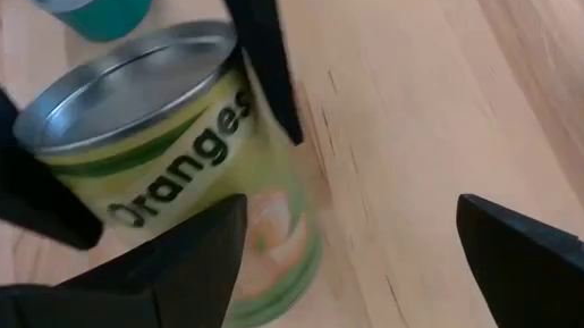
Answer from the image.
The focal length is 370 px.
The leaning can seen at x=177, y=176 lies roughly 5.1 cm from the fingertips.
